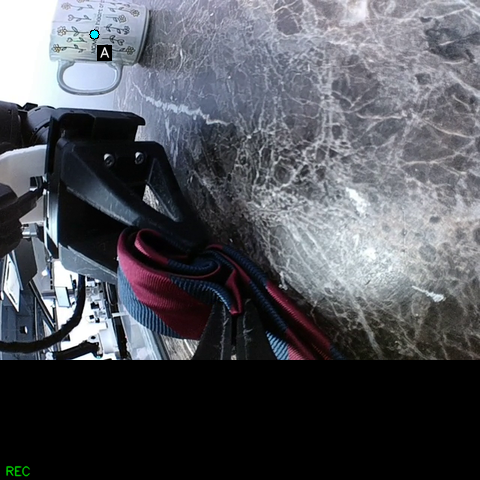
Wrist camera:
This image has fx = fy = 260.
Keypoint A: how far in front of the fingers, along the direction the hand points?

~0.22 m

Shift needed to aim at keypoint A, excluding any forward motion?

0.16 m left, 0.14 m up

